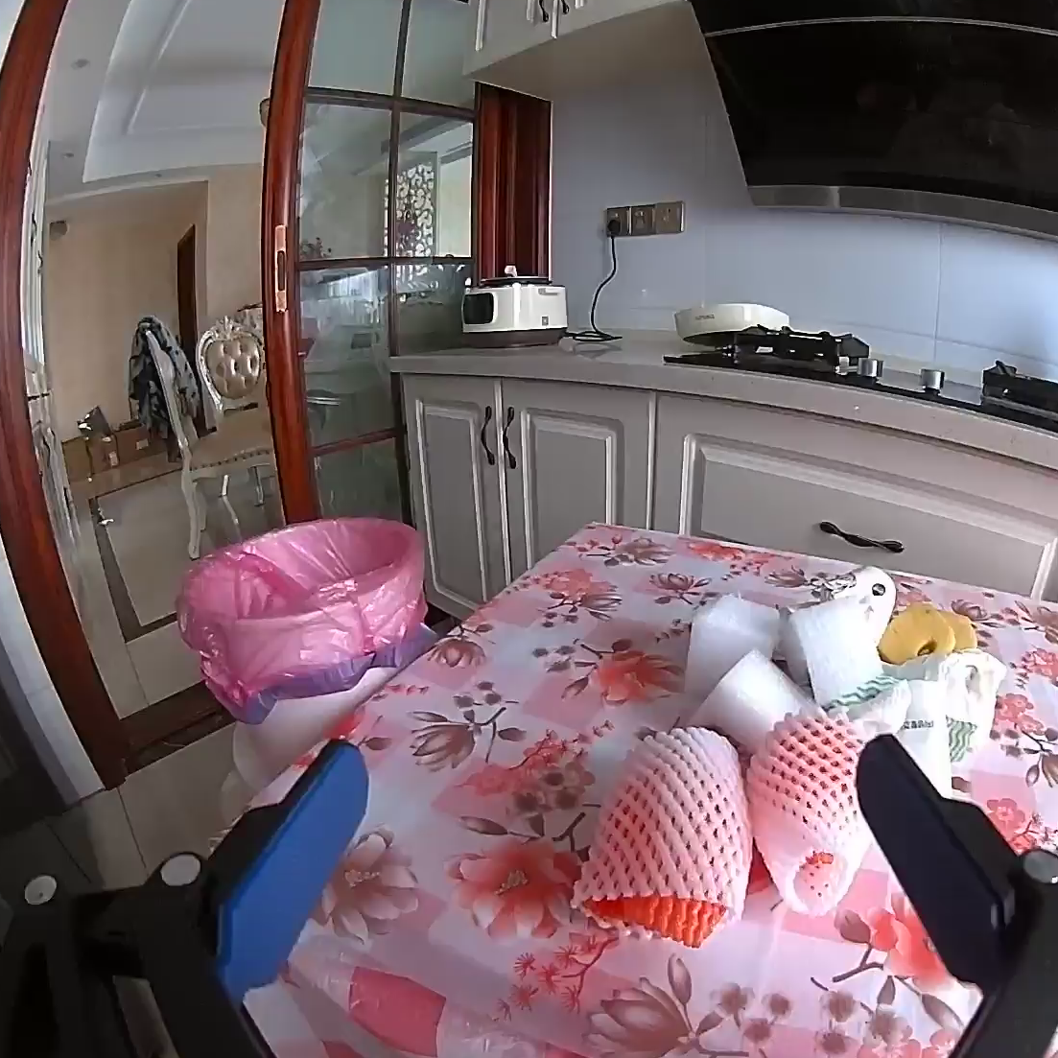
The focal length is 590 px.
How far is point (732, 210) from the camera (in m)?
1.25
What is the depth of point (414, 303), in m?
1.50
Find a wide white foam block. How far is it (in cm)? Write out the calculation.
Position in the image: (729, 628)
Opposite edges: (686, 662), (773, 607)
Size in the image = √((773 − 686)² + (662 − 607)²) = 103 px
Actual size ≈ 8.0 cm
Depth = focal length × actual size / size in the image = 590 × 8.0 / 103 = 45.8 cm
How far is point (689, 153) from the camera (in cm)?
124.4
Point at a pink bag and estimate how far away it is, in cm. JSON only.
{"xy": [292, 611], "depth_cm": 42.0}
